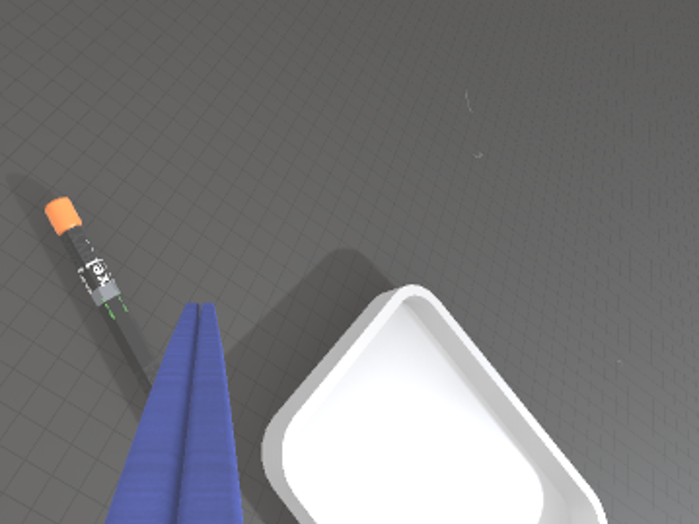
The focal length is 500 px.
the pencil seen at (x=104, y=291) to the tray seen at (x=437, y=489) straight line: 17 cm.
the pencil seen at (x=104, y=291) distance from lens: 18 cm.
sensor-to-spot at pixel (x=588, y=205) distance: 41 cm.
